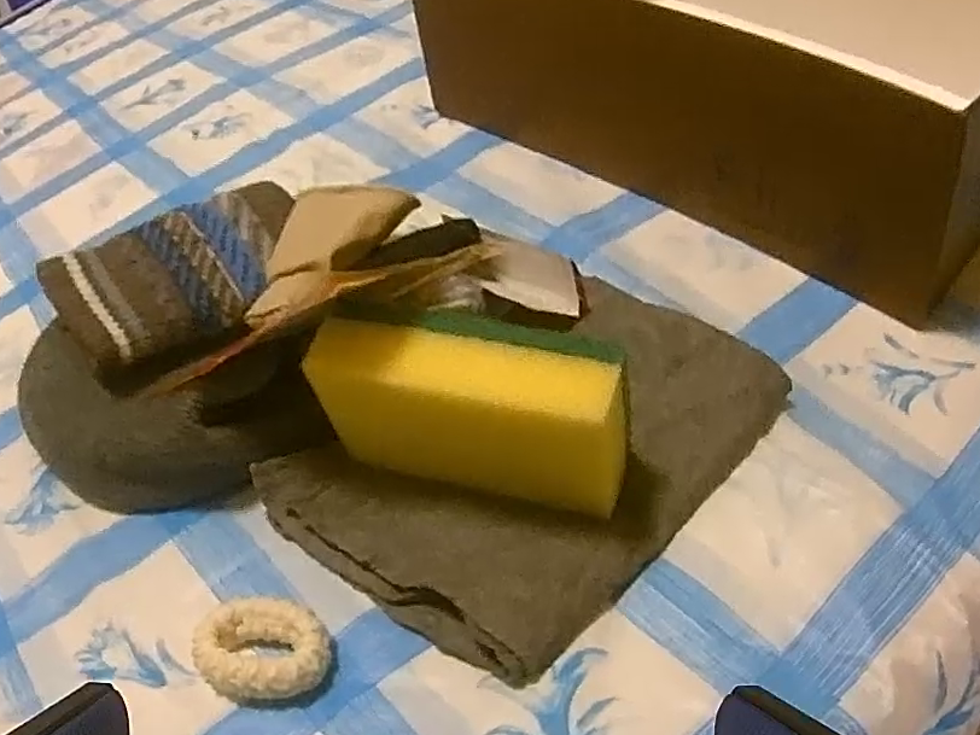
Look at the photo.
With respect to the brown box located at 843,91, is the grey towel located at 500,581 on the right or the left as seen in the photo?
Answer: left
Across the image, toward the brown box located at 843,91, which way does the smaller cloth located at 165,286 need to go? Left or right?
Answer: right
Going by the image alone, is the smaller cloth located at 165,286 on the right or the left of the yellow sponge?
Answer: left
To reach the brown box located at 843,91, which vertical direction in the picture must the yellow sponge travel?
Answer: up
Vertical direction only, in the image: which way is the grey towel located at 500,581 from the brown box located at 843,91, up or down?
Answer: down
